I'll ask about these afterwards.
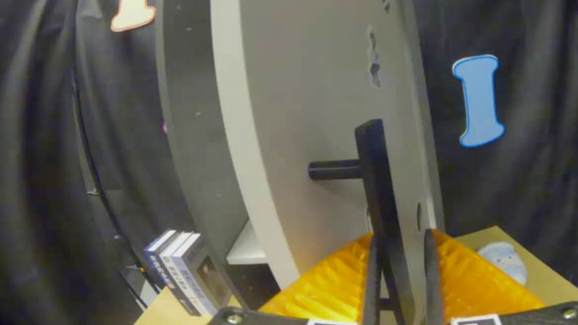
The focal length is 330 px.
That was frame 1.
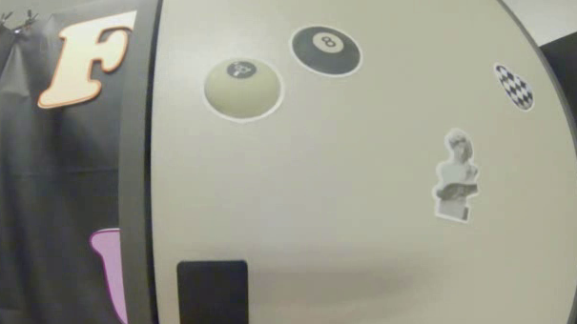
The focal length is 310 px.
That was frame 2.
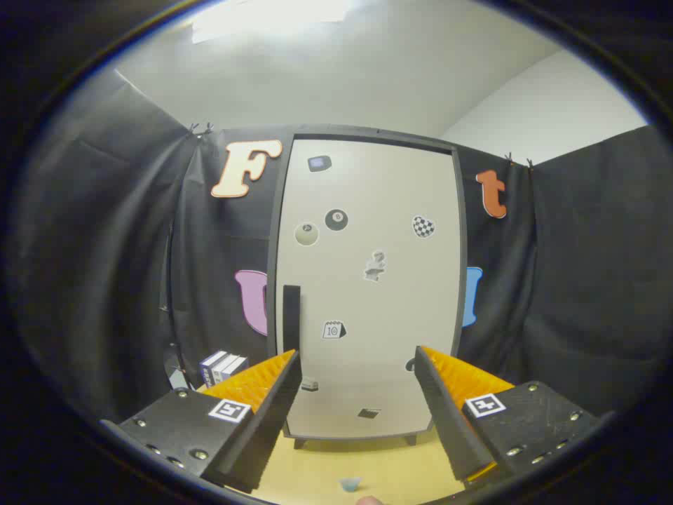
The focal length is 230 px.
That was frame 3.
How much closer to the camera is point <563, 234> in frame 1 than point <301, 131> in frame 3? 17.7 cm
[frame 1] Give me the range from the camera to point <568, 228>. 25.0 cm
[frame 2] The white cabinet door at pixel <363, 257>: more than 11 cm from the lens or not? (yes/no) yes
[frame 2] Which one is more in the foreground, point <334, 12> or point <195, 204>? point <195, 204>
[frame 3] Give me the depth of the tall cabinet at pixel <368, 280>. 39.4 cm
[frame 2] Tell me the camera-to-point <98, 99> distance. 56.7 cm
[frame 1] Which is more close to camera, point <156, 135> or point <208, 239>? point <208, 239>
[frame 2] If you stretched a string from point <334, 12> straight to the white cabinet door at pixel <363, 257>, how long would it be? 18.1 cm
